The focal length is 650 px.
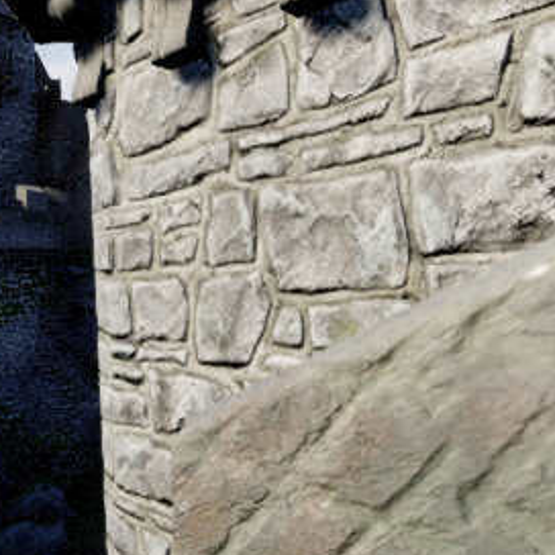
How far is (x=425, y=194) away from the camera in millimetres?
2942

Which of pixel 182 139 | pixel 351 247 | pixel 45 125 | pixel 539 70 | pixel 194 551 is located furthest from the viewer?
pixel 45 125

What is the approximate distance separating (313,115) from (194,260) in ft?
3.75

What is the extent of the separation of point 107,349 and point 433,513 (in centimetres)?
418

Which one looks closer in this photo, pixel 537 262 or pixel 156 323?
pixel 537 262

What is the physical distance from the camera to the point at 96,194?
471 cm

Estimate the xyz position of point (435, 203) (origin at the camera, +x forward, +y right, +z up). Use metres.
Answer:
(2.91, 0.67, 0.33)

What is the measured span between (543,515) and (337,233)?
8.79ft

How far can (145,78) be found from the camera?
415 cm

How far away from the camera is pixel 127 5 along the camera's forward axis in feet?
14.0

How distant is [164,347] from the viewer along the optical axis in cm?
410

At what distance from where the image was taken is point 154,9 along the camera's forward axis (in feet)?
13.4

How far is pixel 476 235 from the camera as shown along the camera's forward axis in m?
2.80

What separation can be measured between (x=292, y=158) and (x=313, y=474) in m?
2.78

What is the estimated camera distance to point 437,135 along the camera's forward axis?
290 cm

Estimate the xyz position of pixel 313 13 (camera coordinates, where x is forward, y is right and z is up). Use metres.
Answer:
(3.30, 0.17, 1.33)

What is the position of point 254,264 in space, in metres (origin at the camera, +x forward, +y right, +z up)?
(3.60, -0.14, 0.08)

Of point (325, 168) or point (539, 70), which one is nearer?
point (539, 70)

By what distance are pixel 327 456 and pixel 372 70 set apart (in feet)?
8.70

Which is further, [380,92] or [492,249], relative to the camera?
[380,92]

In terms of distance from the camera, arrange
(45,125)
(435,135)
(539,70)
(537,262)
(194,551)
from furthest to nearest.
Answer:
1. (45,125)
2. (435,135)
3. (539,70)
4. (194,551)
5. (537,262)

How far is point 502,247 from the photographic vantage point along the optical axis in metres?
2.74

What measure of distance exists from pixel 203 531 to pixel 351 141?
254 cm
